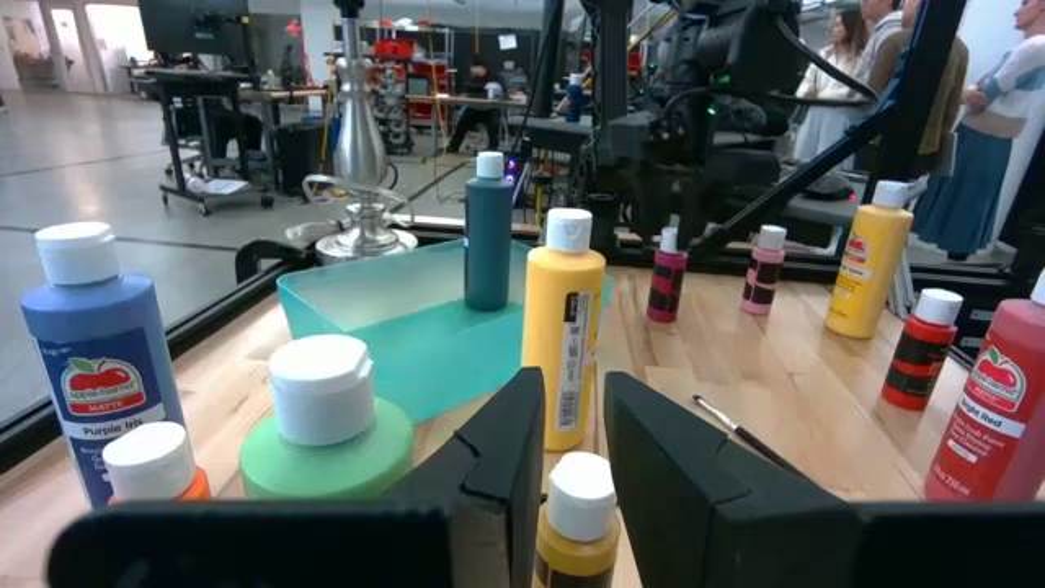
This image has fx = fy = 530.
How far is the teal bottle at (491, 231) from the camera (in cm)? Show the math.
True size ≈ 4.5 cm
Edge pixels: (466, 231), (510, 231)
Apparent size = 510 - 466 = 44 px
Distance from the camera = focal length × true size / apparent size = 530 × 4.5 / 44 = 54.2 cm
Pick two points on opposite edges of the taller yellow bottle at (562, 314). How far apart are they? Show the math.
True size ≈ 16.5 cm
Edge pixels: (552, 450), (570, 209)
Apparent size = √((570 - 552)² + (450 - 209)²) = 242 px
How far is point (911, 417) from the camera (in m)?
0.435
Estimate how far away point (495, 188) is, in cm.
51.2
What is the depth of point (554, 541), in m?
0.198
